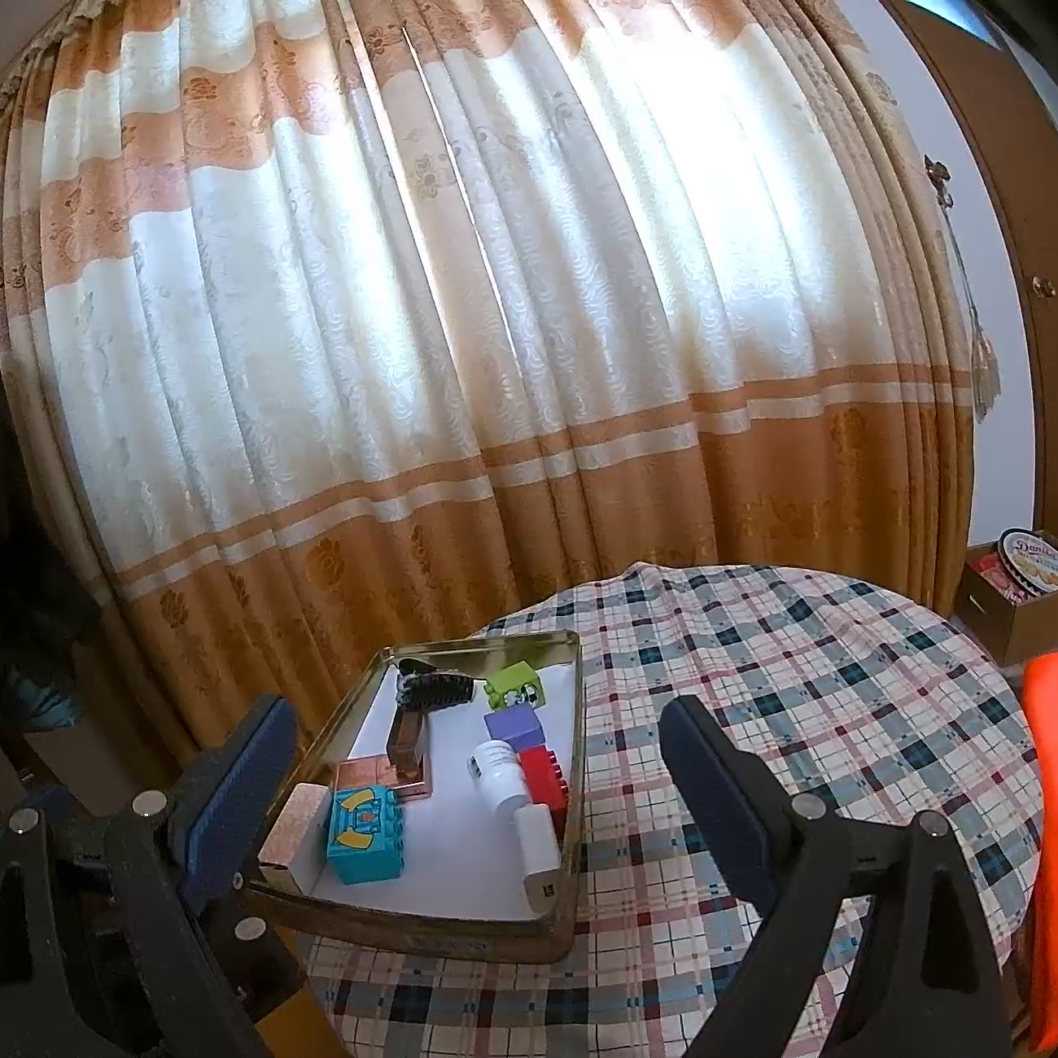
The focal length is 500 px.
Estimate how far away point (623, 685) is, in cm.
41.9
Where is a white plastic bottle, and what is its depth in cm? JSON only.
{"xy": [496, 773], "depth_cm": 30.4}
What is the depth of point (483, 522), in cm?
76.3
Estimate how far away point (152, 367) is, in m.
0.764
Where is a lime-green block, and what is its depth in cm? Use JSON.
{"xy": [513, 688], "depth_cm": 40.0}
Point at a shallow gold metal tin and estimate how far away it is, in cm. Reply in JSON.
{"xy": [572, 822], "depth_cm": 24.3}
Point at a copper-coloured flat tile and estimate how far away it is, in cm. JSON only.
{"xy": [380, 773], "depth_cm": 34.8}
